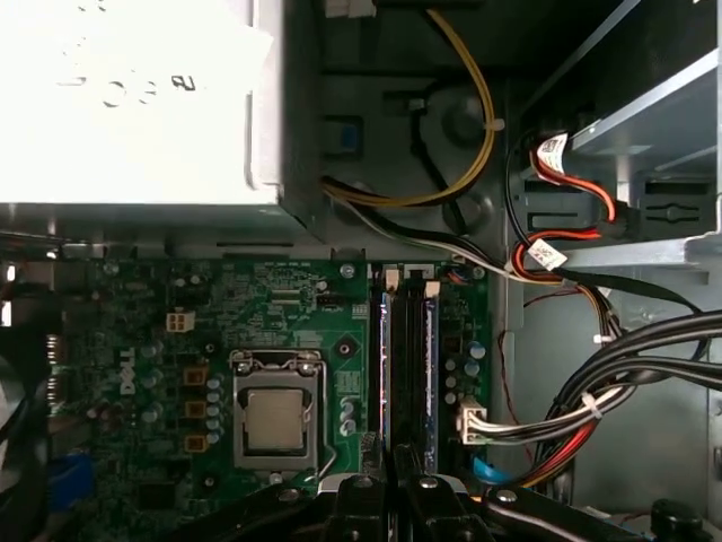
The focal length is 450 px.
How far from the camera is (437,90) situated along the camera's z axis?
0.26 m

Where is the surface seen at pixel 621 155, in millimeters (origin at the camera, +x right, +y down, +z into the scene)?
(119, -55, 201)

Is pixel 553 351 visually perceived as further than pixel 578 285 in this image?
Yes

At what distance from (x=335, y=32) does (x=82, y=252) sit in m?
0.18

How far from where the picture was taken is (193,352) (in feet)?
0.81

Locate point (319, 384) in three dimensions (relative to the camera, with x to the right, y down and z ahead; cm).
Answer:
(-2.2, 5.9, 24.7)

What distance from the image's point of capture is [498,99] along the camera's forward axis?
255 mm

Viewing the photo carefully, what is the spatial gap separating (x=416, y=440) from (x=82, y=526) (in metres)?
0.19

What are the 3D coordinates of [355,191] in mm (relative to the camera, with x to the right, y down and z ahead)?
(-2, -44, 231)

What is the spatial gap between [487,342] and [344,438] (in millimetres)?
97

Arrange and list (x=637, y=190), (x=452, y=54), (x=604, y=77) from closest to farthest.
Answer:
(x=604, y=77) → (x=452, y=54) → (x=637, y=190)

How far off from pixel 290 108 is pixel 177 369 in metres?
0.18

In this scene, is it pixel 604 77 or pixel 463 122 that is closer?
pixel 604 77

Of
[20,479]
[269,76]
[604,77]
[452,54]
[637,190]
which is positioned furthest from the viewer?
[637,190]

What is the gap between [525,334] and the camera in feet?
0.86

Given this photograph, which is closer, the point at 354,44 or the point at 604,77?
the point at 604,77

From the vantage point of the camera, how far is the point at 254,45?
0.11 meters

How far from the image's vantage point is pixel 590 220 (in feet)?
0.83

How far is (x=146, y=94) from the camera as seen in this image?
10.7 cm

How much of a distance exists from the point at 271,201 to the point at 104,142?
0.141ft

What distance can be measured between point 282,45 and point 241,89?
15 mm

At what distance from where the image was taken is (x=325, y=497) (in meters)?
0.11

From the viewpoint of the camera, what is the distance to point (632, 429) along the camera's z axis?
27.2 centimetres
